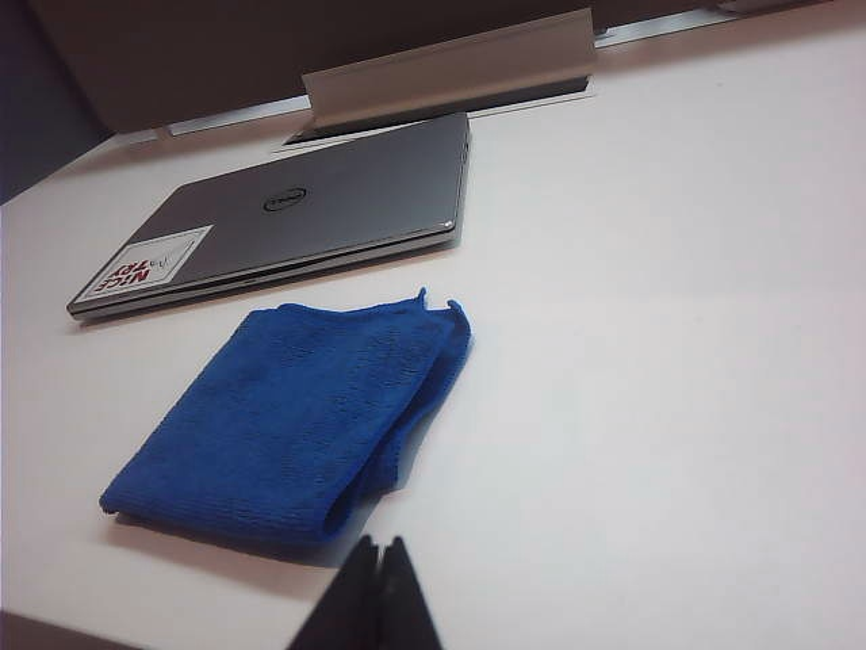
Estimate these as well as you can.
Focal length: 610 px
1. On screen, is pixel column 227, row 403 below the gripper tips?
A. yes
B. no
B
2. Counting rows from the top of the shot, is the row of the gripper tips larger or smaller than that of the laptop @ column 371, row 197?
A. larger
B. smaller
A
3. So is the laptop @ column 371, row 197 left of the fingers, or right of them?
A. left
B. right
A
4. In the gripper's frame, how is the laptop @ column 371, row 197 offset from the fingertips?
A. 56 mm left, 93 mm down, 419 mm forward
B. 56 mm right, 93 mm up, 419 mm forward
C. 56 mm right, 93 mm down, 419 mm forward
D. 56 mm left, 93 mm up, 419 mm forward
A
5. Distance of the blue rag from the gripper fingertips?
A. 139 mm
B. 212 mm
B
